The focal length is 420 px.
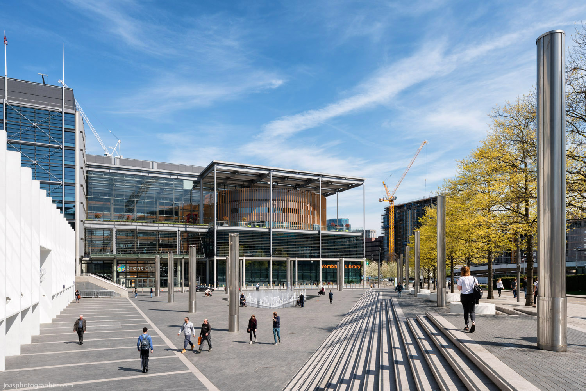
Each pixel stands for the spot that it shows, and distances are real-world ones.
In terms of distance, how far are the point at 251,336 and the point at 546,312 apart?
12.6 m

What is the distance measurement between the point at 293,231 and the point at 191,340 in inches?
2215

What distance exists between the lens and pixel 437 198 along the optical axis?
24234mm

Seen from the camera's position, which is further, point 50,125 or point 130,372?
point 50,125

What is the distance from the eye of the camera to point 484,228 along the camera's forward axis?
23375mm

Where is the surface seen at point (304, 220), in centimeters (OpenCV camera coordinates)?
(218, 469, 7881)

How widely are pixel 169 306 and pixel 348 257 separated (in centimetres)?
4774

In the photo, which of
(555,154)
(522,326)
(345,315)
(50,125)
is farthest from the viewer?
(50,125)

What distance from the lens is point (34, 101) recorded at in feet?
184

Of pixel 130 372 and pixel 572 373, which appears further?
pixel 130 372

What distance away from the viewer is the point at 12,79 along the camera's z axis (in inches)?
2188

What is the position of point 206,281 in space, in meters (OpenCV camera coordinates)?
(-14.85, 14.72, 71.50)

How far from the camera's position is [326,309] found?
3381cm

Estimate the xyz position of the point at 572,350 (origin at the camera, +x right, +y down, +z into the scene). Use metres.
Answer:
(6.17, 3.42, 9.20)

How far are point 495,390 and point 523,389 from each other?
77cm

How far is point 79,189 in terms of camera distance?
59750 mm

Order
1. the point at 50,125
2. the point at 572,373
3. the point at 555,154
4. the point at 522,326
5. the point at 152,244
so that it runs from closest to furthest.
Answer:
1. the point at 572,373
2. the point at 555,154
3. the point at 522,326
4. the point at 50,125
5. the point at 152,244

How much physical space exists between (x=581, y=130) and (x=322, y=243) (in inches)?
2392

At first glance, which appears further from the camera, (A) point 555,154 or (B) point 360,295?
(B) point 360,295

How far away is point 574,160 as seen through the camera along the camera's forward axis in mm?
20219

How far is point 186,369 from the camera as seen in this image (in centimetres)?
1398

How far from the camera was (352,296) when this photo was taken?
5041cm

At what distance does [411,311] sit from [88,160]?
68.1m
